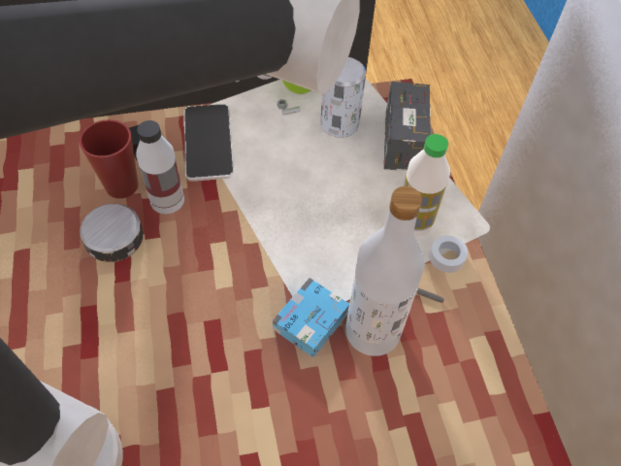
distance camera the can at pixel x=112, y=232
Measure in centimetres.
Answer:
~91.2cm.
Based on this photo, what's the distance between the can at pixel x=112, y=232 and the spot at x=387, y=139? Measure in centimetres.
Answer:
~44.2cm.
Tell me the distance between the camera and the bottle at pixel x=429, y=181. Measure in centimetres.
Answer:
~85.8cm.
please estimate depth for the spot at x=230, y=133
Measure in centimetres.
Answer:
~106.0cm.
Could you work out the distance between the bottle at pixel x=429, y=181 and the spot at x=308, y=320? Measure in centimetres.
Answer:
~24.8cm.
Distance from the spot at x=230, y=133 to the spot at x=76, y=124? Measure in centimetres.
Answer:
~26.1cm.
